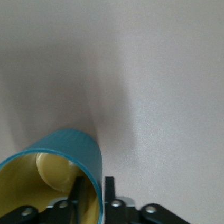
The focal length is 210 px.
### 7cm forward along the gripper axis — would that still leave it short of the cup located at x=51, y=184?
No.

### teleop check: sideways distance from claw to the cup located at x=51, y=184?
Should be 1.9in left.

